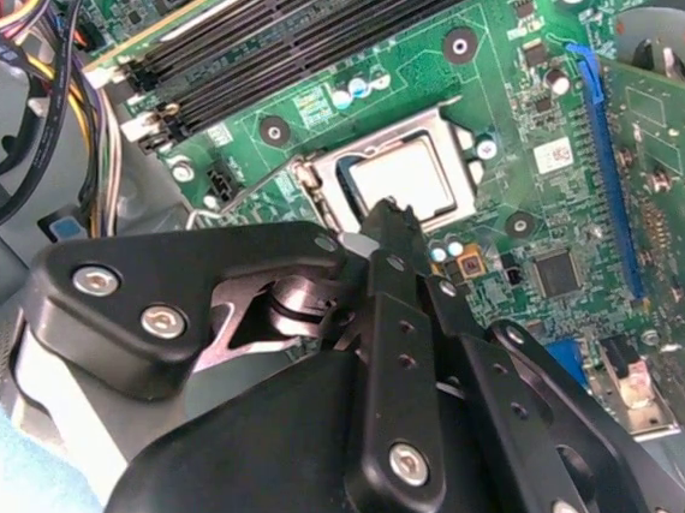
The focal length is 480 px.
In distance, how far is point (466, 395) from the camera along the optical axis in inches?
3.54

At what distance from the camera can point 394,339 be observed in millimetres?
88

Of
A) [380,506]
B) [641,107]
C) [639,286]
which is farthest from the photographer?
[639,286]

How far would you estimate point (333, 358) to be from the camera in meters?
0.086

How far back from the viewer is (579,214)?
19.3 cm

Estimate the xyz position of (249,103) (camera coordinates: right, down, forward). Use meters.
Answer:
(-0.035, -0.058, 0.181)

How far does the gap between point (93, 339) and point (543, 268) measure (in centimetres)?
18.5

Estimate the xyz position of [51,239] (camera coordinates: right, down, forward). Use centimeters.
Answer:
(-14.7, -0.8, 24.2)

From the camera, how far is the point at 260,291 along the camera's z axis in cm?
11.3

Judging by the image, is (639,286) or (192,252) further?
(639,286)

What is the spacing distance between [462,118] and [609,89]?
1.99 inches

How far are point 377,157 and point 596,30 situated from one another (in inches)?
3.41

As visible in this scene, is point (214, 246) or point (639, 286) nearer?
point (214, 246)

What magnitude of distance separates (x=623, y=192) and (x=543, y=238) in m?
0.037

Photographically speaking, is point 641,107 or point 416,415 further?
point 641,107

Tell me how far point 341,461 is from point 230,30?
152 mm

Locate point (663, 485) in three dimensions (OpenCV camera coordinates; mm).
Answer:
(60, 43, 86)

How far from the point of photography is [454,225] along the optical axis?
201 mm

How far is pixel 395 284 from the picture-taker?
0.112 m

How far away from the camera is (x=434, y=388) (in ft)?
0.264

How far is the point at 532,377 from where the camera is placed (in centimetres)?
10.7

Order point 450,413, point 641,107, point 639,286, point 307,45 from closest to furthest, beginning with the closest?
point 450,413 → point 641,107 → point 307,45 → point 639,286
